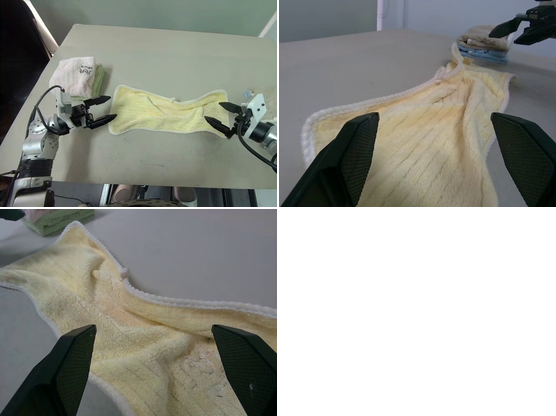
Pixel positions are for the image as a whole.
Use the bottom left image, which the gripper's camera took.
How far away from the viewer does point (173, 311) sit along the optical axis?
0.678ft

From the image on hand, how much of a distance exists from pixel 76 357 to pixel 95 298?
0.614ft

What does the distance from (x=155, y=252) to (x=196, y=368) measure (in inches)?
9.19

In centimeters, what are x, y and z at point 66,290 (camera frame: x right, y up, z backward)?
(-10.6, 3.3, -25.7)

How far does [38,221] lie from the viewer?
38.7 cm

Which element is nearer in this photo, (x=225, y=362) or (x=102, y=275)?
(x=225, y=362)

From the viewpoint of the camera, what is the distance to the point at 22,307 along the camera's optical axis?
25.3 centimetres

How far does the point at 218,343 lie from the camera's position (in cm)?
9.7

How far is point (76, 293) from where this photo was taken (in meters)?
0.26

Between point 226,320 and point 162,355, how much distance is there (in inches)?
3.21

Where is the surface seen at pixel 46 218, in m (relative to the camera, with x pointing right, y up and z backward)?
(-0.209, 0.221, -0.394)

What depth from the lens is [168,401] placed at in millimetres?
164

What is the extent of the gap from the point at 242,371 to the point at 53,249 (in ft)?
1.29

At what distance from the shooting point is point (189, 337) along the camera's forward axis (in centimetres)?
19.8

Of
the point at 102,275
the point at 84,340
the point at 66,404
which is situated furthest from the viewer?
the point at 102,275

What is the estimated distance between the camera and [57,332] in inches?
8.65

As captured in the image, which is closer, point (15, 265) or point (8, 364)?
point (8, 364)
